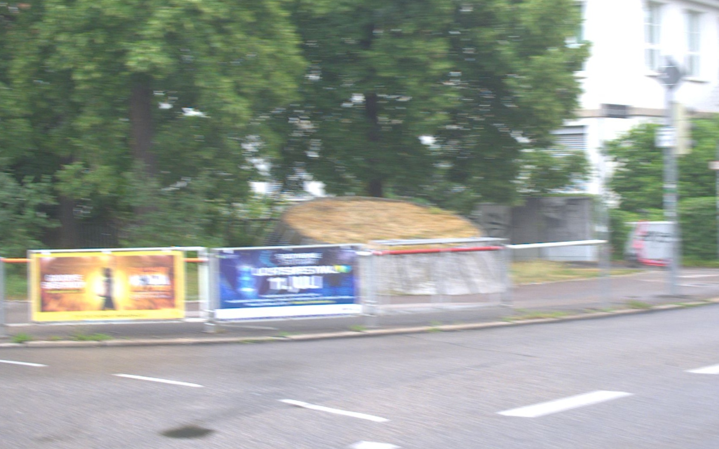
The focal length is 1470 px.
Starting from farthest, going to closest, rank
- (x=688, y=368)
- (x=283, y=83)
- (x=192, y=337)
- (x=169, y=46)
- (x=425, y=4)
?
(x=425, y=4), (x=283, y=83), (x=169, y=46), (x=192, y=337), (x=688, y=368)

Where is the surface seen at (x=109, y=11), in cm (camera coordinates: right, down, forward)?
(-384, -325, 2252)

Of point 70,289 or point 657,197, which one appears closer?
point 70,289

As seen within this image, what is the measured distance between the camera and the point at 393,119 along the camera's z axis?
31455 mm

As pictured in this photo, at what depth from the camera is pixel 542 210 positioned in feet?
113

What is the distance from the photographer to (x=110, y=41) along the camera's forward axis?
73.7 ft

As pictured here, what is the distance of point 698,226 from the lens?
3392 centimetres

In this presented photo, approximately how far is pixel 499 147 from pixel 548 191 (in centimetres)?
408

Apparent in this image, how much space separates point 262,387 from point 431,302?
9.27m

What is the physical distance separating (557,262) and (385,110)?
6.41 m

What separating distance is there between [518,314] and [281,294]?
330 cm

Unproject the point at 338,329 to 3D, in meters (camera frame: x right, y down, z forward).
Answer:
(-0.27, 1.31, 18.44)

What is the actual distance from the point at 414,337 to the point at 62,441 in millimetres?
8314

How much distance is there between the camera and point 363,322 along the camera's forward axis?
18453 mm

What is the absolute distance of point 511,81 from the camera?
32329mm

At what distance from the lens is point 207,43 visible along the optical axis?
919 inches

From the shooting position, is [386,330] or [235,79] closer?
[386,330]

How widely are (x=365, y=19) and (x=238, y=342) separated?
14097mm

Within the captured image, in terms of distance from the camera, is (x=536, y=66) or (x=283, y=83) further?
(x=536, y=66)

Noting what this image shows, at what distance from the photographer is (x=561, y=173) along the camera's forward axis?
35.2 m

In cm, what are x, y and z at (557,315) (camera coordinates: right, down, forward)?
(264, 120, 1972)

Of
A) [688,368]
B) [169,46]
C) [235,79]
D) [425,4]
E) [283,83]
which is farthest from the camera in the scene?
[425,4]

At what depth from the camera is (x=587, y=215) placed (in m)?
33.9
